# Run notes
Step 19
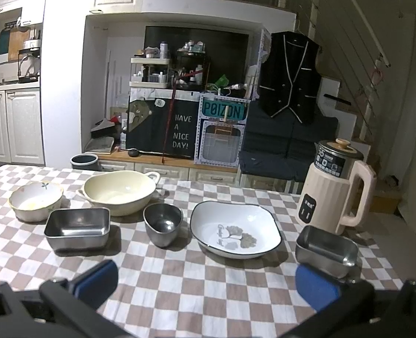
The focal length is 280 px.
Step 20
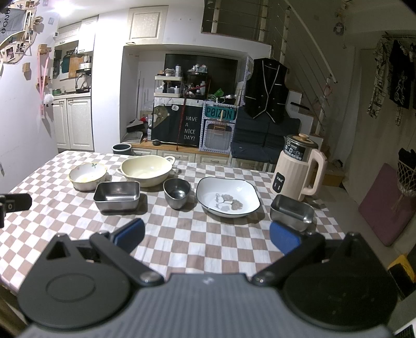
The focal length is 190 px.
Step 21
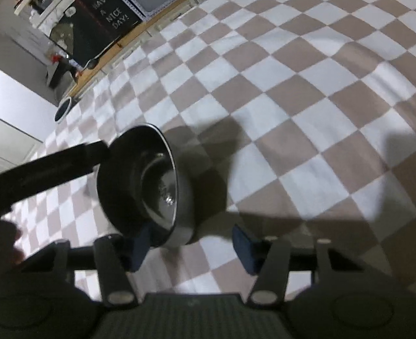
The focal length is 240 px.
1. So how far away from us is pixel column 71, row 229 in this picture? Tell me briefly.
Pixel column 71, row 229 is at a depth of 0.27 meters.
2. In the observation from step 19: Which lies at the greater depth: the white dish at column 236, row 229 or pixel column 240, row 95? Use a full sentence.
Comparing pixel column 240, row 95 and the white dish at column 236, row 229, the more distant object is pixel column 240, row 95.
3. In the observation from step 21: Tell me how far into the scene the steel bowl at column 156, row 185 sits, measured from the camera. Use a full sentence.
The distance between the lens and the steel bowl at column 156, row 185 is 0.22 meters.
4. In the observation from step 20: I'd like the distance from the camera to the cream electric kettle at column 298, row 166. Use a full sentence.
As far as I can tell, the cream electric kettle at column 298, row 166 is 0.57 meters from the camera.
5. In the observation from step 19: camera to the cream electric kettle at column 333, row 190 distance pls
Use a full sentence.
The cream electric kettle at column 333, row 190 has a depth from the camera of 0.58 meters.
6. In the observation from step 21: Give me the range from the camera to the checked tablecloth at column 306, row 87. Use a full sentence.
The distance from the camera to the checked tablecloth at column 306, row 87 comes out to 0.19 meters.
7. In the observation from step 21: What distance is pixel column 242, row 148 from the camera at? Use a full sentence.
The distance from the camera to pixel column 242, row 148 is 0.20 meters.
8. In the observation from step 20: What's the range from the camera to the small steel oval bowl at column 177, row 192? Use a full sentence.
Relative to the camera, the small steel oval bowl at column 177, row 192 sits at a depth of 0.59 meters.
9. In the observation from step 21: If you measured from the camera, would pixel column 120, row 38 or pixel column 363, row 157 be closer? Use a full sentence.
Comparing pixel column 120, row 38 with pixel column 363, row 157, the nearer to the camera is pixel column 363, row 157.
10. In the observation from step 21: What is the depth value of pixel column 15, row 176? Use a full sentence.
The range from the camera to pixel column 15, row 176 is 0.12 meters.
